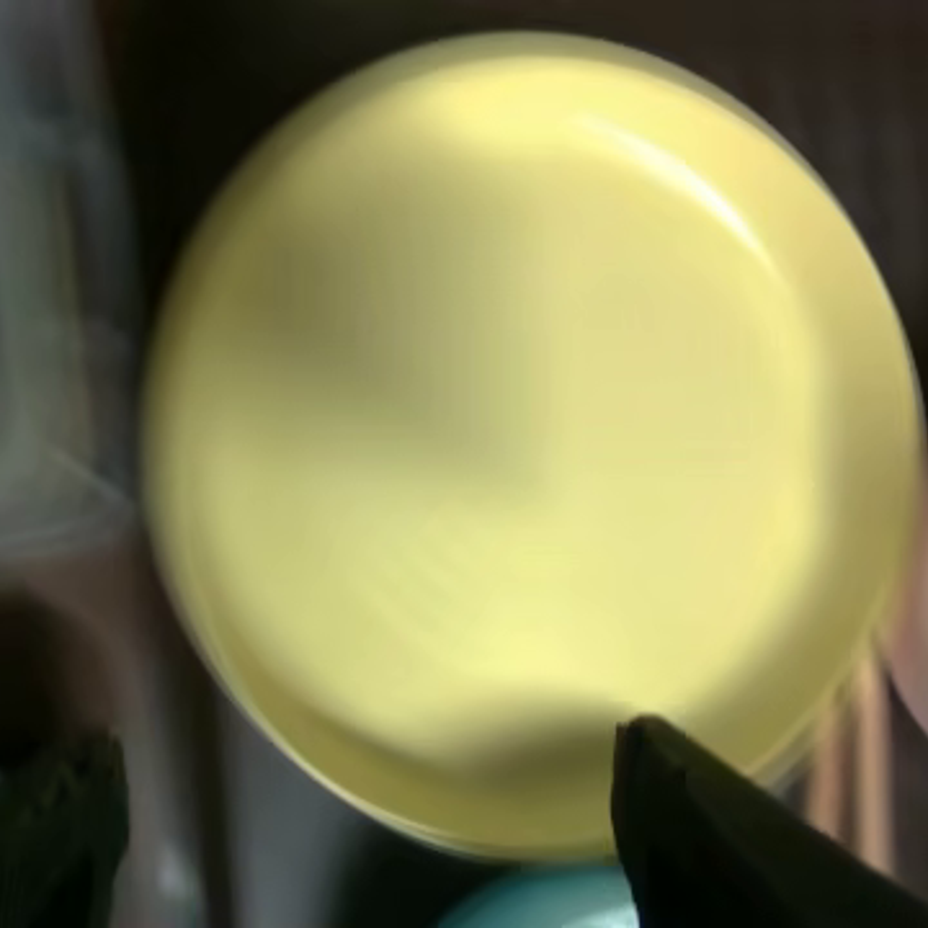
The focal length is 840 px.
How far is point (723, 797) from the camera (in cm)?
7.1
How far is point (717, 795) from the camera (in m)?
0.07
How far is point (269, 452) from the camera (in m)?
0.19
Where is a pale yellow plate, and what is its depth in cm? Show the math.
Position in the image: (537, 434)
Endpoints: (312, 768), (748, 114)
Size in pixels = √((748 − 312)² + (768 − 114)²) = 786 px
True size ≈ 18.3 cm
Distance = focal length × true size ÷ size in pixels = 840 × 18.3 ÷ 786 = 19.6 cm
